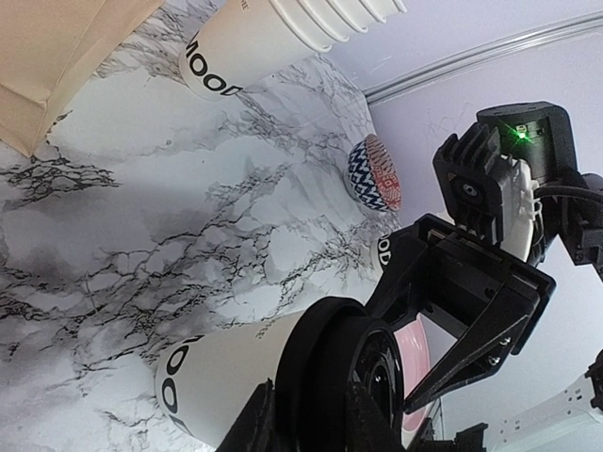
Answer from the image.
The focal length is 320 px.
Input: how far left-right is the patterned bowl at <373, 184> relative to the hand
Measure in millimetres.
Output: right 81 millimetres
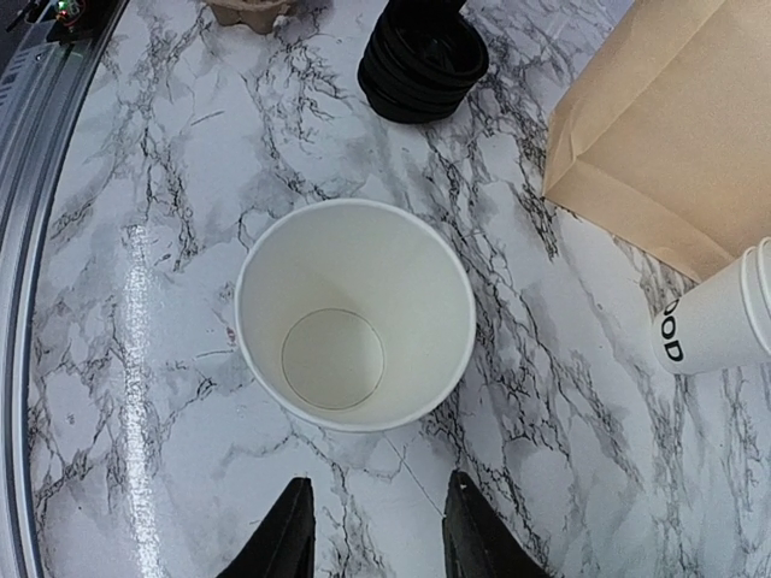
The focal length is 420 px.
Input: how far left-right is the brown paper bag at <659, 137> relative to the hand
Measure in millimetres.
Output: right 193 millimetres
